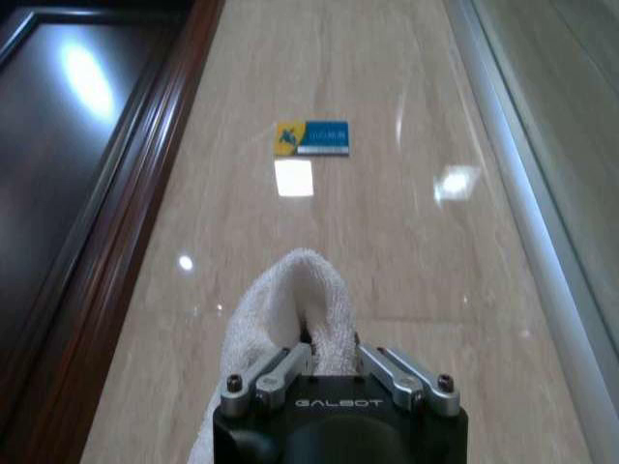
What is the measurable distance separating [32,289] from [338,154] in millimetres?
490

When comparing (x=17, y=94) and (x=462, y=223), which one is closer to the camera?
(x=462, y=223)

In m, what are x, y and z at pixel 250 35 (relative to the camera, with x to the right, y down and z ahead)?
(-0.131, -0.319, 0.660)

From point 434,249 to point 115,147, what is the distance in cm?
62.9

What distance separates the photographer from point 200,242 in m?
0.386

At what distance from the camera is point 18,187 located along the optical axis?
0.599m

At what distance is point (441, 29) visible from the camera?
65.2 cm

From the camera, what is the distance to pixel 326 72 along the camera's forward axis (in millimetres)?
584

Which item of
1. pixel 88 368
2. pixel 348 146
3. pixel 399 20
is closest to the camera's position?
pixel 88 368

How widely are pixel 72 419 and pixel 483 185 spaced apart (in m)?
0.513

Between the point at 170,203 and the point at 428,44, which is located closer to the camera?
the point at 170,203

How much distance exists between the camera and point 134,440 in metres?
0.284

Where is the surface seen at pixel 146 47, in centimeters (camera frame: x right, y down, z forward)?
(-44.3, -38.0, 83.5)

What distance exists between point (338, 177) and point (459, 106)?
0.809ft

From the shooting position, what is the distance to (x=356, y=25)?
0.666 m

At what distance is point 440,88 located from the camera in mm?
553

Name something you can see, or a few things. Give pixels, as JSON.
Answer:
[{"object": "towel", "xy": [290, 300]}]

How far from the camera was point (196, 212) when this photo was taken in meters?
0.412
